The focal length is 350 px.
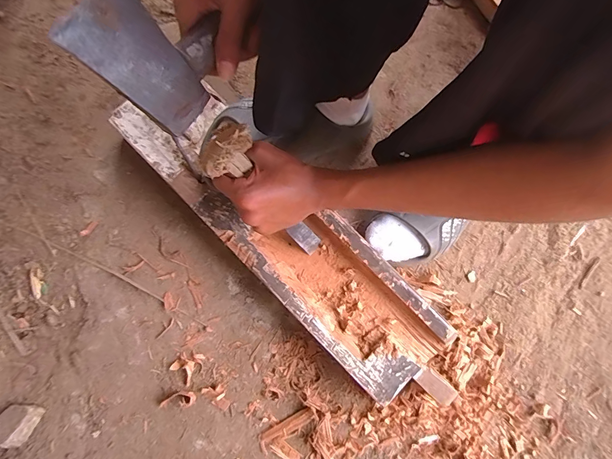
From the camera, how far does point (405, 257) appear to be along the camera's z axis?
1.624ft

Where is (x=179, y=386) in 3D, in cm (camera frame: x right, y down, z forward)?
(-17.0, 21.1, 47.5)

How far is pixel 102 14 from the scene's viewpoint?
9.96 inches

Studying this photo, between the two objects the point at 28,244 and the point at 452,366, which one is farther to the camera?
the point at 28,244

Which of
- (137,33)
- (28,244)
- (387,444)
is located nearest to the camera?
(137,33)

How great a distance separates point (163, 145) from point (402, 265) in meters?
0.382

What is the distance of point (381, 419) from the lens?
1.524 feet

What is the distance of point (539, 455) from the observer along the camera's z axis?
456 mm

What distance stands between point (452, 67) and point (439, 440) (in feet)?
1.883

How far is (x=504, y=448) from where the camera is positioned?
0.458 metres

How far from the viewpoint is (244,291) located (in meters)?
0.505

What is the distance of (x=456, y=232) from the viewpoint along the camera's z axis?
19.24 inches

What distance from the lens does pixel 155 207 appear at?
0.531 meters

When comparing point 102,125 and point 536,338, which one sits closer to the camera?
point 536,338

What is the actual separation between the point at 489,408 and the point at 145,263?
1.717 ft

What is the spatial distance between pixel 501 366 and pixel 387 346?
0.609 feet

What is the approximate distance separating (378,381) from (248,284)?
0.220 m

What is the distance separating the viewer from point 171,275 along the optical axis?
1.651 feet

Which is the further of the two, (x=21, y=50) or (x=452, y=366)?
(x=21, y=50)

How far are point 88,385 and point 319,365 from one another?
310 millimetres

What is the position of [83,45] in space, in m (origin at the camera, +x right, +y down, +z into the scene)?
(-0.158, -0.131, 0.253)

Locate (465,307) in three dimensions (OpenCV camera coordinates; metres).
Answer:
(0.233, 0.113, 0.498)

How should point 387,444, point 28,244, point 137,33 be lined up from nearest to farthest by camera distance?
point 137,33, point 387,444, point 28,244
